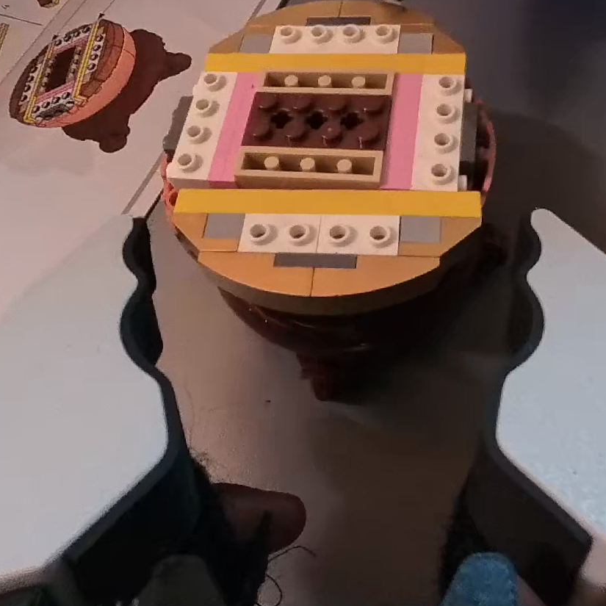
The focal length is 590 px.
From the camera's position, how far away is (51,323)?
96 millimetres

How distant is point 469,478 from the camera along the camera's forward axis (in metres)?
0.158

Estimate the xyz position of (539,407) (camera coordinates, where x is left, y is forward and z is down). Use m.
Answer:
(-0.031, 0.077, 0.013)

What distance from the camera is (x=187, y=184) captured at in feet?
0.436

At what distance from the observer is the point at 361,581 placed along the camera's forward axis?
15.4 centimetres

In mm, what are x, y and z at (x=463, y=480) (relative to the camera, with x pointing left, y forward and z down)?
(-43, 159, 46)

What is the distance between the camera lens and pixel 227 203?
0.414 ft

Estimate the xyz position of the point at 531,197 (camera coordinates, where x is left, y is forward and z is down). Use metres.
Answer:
(-0.074, 0.185, -0.034)

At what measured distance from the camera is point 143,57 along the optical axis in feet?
0.779

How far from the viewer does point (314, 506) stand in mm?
163

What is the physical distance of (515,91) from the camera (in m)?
0.200

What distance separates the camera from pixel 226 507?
0.167 meters
